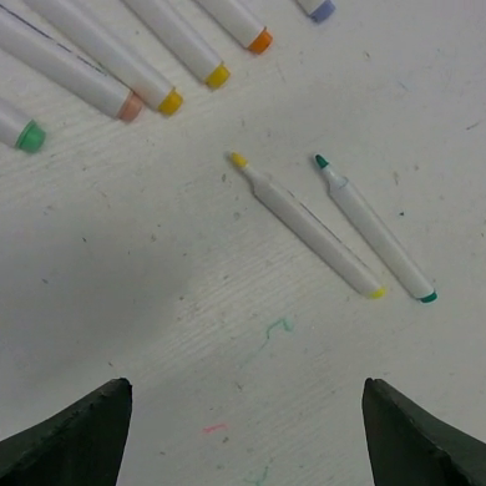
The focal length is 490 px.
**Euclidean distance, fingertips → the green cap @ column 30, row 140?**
about 0.131 m

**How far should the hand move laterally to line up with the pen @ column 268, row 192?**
right by 0.003 m

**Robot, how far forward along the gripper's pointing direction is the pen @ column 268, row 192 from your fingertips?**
about 0.116 m

